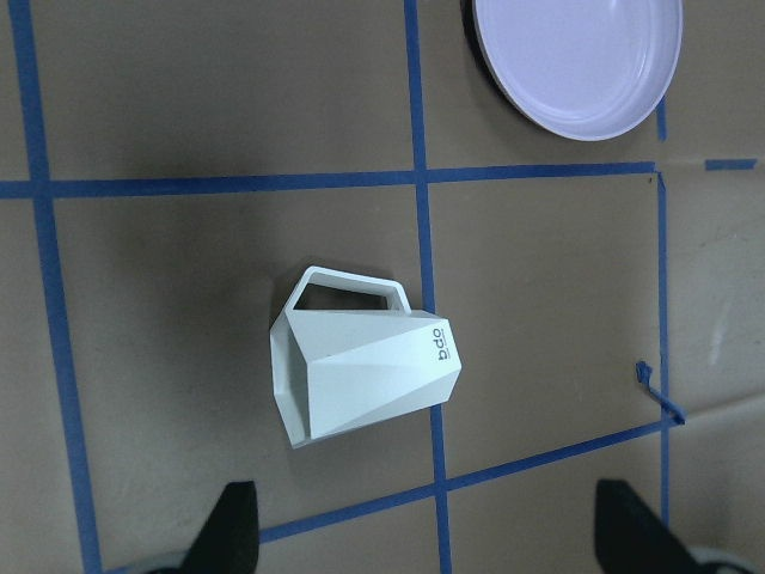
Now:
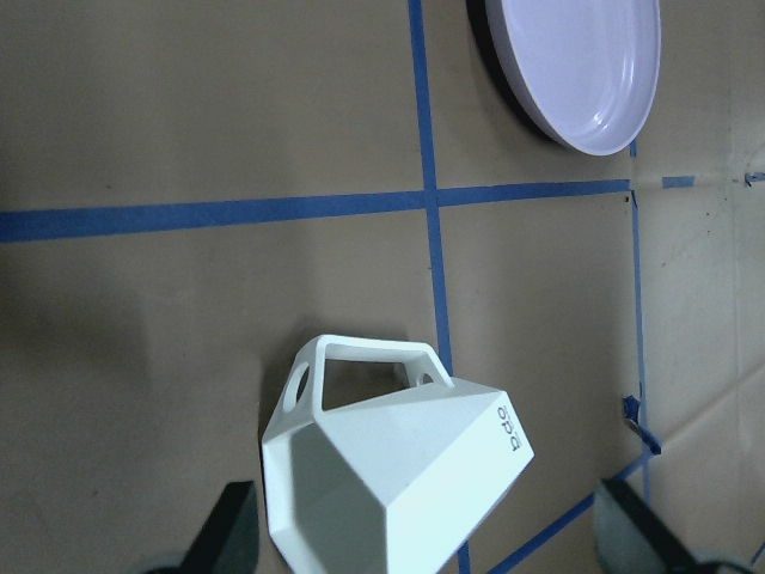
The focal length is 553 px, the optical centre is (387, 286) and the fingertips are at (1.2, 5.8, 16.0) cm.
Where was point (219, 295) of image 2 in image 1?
[246, 236]
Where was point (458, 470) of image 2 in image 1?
[379, 359]
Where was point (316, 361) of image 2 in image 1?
[301, 281]
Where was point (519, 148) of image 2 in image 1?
[514, 136]
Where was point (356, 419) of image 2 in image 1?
[315, 316]
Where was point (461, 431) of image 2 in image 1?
[391, 336]
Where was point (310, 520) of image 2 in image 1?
[296, 387]
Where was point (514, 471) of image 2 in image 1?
[437, 374]
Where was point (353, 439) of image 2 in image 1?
[305, 326]
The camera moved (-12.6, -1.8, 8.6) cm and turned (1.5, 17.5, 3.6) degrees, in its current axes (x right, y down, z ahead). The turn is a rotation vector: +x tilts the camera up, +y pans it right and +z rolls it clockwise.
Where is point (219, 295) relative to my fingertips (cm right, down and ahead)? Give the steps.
Same point in image 1: (246, 236)
Lens distortion: small
Corrected for the turn = (246, 236) rotated by (-1.5, -17.5, -3.6) degrees = (42, 261)
Disparity in x = 42 - 219 = -177 px
Pixels from centre = 42 - 387 = -345 px
Depth = (focal length · move right - pixels from centre · move ahead) / disparity = (553 · (-12.6) - (-345) · 8.6) / (-177) = (-6967.8 - (-2967)) / (-177) = -4000.8 / (-177) = 22.6 cm
Right of the camera = (x - centre x) · depth / focal length = (219 - 387) · 22.6 / 553 = -6.9 cm
Down from the camera = (y - centre y) · depth / focal length = (295 - 286) · 22.6 / 553 = 0.4 cm
Offset = (right, down, depth) - fingertips = (-6.9, 0.4, 22.6) - (1.2, 5.8, 16.0) = (-8.1, -5.4, 6.6) cm
Would closing now pinch that exact spot? no
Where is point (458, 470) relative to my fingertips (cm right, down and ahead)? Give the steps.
Same point in image 1: (379, 359)
Lens distortion: small
Corrected for the turn = (379, 359) rotated by (-1.5, -17.5, -3.6) degrees = (209, 384)
Disparity in x = 209 - 458 = -249 px
Pixels from centre = 209 - 387 = -178 px
Depth = (focal length · move right - pixels from centre · move ahead) / disparity = (553 · (-12.6) - (-178) · 8.6) / (-249) = (-6967.8 - (-1530.8)) / (-249) = -5437 / (-249) = 21.8 cm
Right of the camera = (x - centre x) · depth / focal length = (458 - 387) · 21.8 / 553 = 2.8 cm
Down from the camera = (y - centre y) · depth / focal length = (470 - 286) · 21.8 / 553 = 7.3 cm
Offset = (right, down, depth) - fingertips = (2.8, 7.3, 21.8) - (1.2, 5.8, 16.0) = (1.6, 1.5, 5.8) cm
Would closing now pinch that exact spot? no
